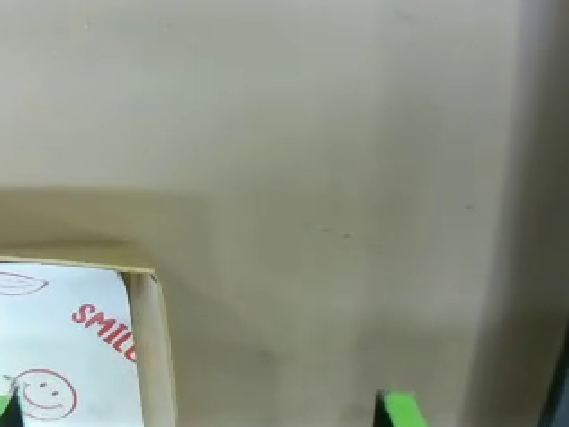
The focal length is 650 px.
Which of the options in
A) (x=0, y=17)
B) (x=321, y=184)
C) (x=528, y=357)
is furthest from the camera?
(x=528, y=357)

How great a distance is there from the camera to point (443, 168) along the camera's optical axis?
14.6 centimetres

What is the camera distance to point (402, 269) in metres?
0.155

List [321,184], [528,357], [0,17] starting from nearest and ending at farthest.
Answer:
[0,17] → [321,184] → [528,357]

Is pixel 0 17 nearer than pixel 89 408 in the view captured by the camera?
Yes

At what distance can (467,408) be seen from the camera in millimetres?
174

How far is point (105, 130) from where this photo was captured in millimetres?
136

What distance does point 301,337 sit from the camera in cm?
16.0

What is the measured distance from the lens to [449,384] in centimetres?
17.0

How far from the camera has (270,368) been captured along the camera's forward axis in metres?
0.163

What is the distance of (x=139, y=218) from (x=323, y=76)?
0.169 feet

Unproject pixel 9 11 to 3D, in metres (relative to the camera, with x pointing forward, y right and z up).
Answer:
(0.124, -0.056, 0.043)

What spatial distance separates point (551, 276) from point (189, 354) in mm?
95

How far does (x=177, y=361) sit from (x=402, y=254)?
0.061 meters

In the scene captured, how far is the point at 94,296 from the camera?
15.0 centimetres

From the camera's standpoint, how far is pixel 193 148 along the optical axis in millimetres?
140

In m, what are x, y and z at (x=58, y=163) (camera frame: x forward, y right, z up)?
(0.138, -0.050, 0.011)

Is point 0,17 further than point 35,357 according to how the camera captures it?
No

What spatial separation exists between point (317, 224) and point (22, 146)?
0.225ft

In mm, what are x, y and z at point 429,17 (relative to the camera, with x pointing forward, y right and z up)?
(133, 32, 41)

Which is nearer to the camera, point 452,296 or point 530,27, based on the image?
point 530,27

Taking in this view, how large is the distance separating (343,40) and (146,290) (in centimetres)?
7.3

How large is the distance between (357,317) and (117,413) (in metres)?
0.068
